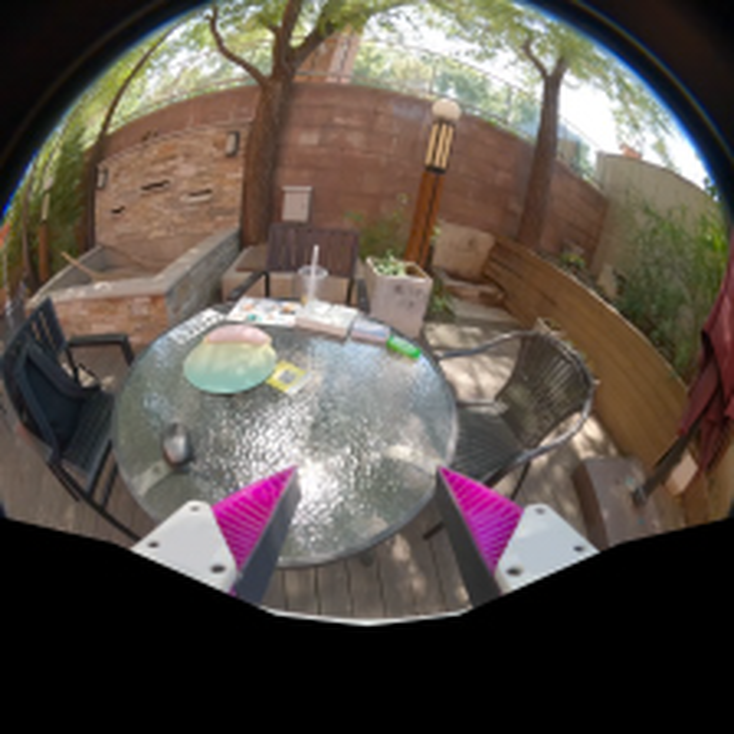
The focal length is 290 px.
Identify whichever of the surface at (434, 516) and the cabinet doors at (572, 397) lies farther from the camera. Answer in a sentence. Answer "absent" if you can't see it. absent
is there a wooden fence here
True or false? true
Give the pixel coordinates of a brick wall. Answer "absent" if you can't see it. (329, 149)
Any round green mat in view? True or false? true
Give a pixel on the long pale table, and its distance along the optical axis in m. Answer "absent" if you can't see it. absent
